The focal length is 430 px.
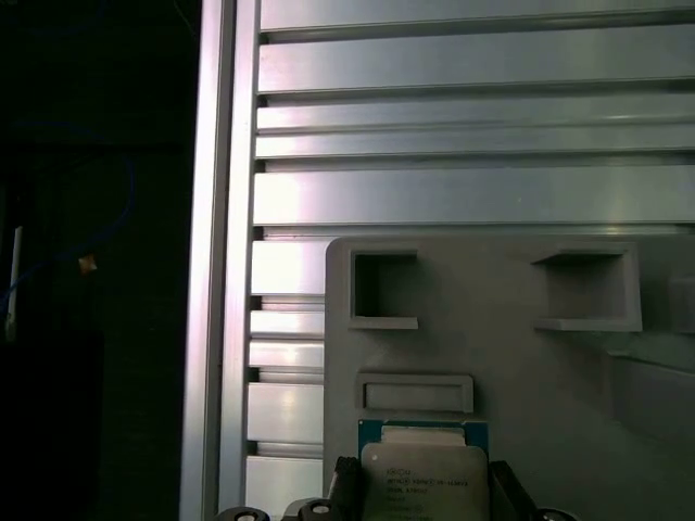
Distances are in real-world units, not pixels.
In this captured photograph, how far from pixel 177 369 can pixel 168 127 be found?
2.176ft

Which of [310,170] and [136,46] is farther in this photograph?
[136,46]

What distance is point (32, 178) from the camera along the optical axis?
120.4cm

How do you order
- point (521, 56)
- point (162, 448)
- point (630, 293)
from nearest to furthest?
point (630, 293), point (521, 56), point (162, 448)

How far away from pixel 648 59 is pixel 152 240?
1165 mm

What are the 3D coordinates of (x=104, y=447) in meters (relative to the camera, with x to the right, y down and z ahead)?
(-0.647, 0.485, 1.140)

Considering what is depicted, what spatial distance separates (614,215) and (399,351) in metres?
0.140

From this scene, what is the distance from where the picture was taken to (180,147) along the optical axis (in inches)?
46.50

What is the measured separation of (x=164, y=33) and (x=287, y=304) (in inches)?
50.48

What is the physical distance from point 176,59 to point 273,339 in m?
1.227

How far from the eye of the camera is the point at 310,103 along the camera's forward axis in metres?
0.251

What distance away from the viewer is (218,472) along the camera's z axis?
239mm

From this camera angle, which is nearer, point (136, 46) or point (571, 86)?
point (571, 86)

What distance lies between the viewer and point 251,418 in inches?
9.30

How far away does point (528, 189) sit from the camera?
239 mm

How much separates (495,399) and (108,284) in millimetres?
1194

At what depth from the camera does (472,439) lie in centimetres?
15.7

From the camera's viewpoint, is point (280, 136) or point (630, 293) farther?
point (280, 136)

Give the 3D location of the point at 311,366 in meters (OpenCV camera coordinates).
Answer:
(-0.020, 0.055, 0.240)

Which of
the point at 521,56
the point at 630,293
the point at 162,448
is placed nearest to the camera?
the point at 630,293

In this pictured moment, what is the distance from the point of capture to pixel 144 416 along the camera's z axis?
113.9 cm

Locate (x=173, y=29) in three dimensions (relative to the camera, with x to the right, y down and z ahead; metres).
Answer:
(-0.492, -0.674, 1.210)

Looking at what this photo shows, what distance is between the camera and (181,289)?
1155 mm
